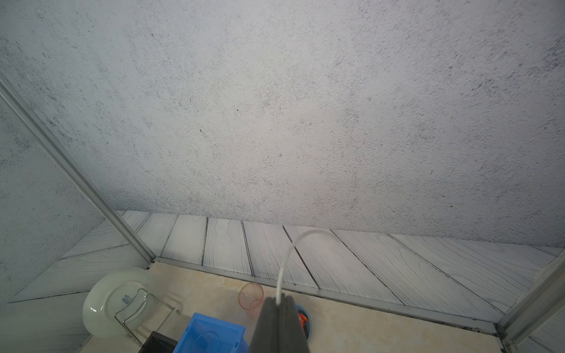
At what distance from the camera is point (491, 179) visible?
0.300 m

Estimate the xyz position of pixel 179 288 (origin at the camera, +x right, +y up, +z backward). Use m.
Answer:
(-0.358, -0.336, -0.713)

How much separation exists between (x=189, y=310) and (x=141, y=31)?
691 mm

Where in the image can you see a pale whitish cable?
(284, 266)

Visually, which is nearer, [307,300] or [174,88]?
[174,88]

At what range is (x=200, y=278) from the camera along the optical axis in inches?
28.50

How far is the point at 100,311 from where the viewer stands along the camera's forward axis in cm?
51.5

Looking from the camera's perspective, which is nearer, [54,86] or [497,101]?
[497,101]

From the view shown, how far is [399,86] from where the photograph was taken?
269 millimetres

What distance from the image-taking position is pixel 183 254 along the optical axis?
76.4 centimetres

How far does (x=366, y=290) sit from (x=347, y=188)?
1.039ft

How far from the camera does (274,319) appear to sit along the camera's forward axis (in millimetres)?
77

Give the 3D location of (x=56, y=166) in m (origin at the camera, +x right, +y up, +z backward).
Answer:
(-0.669, 0.063, -0.594)

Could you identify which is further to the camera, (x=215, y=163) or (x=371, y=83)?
(x=215, y=163)

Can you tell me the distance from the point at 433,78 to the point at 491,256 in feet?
1.094

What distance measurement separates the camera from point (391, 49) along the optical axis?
25.0 centimetres

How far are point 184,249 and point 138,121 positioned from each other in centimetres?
45.9

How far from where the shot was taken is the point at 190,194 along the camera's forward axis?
54.9cm
